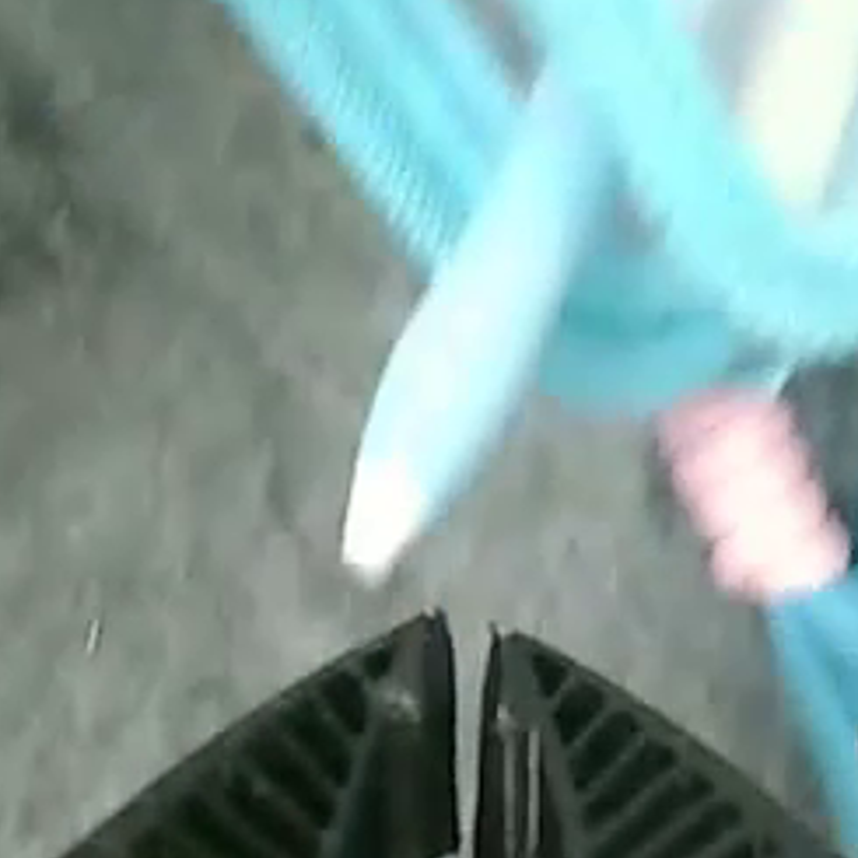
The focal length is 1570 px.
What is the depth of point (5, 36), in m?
0.21
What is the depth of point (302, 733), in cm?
11.9
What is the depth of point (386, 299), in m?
0.21
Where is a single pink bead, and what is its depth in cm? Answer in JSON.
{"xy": [744, 488], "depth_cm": 21.5}
